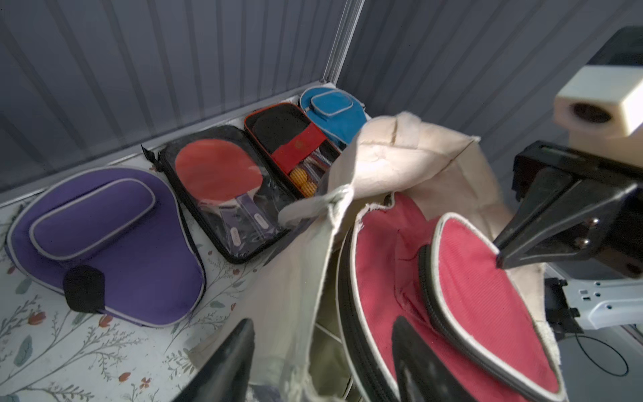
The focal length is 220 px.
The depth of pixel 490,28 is 510mm.
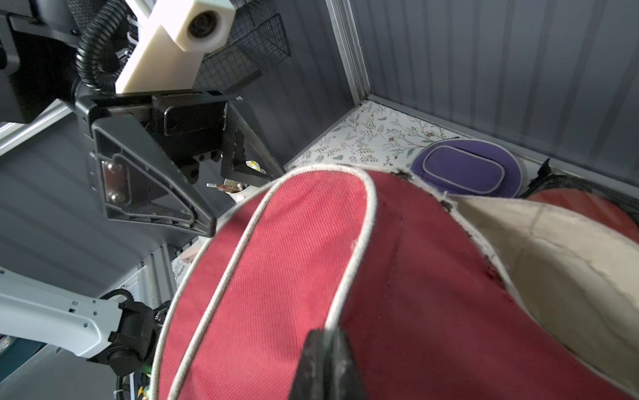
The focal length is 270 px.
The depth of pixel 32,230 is 586mm.
